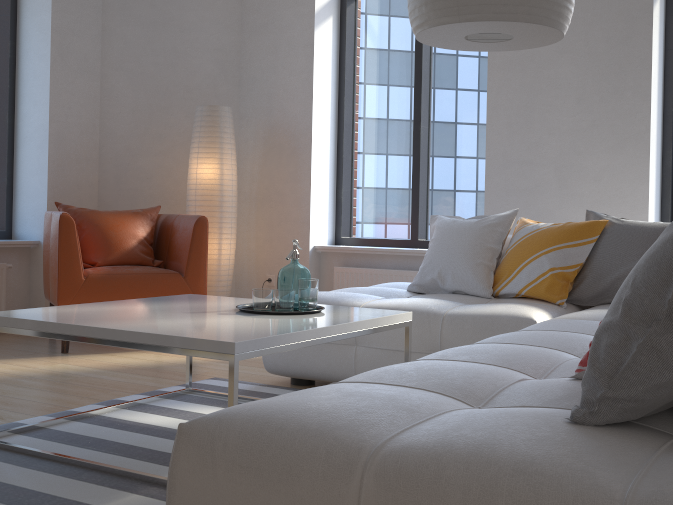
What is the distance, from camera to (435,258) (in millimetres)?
4437

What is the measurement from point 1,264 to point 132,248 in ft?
3.12

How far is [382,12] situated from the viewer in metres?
6.42

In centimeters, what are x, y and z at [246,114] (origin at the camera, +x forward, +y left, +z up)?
(650, 66, 102)

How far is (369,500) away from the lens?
1.44 metres

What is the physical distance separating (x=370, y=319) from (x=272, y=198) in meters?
3.41

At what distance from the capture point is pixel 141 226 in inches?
219

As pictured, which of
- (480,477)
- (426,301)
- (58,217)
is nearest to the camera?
(480,477)

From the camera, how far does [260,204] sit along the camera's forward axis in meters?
6.45

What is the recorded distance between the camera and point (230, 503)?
5.15 ft

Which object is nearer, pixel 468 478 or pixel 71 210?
pixel 468 478

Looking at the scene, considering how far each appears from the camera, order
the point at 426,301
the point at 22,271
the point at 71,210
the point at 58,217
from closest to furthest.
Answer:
the point at 426,301 → the point at 58,217 → the point at 71,210 → the point at 22,271

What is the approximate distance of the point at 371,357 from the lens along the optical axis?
3.89m

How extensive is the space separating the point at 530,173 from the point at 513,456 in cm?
418

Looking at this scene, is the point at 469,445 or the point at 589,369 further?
the point at 589,369

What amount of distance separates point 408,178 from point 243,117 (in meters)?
1.30

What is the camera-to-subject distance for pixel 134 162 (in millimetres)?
6375

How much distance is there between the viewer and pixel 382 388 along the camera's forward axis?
1.90 meters

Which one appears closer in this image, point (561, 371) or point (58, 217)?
point (561, 371)

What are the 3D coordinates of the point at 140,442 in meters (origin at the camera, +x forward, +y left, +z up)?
(3.06, 0.67, -0.65)

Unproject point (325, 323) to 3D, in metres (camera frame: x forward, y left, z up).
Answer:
(2.92, 0.04, -0.23)

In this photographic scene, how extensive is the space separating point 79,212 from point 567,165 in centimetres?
298

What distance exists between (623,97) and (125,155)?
3.43 m
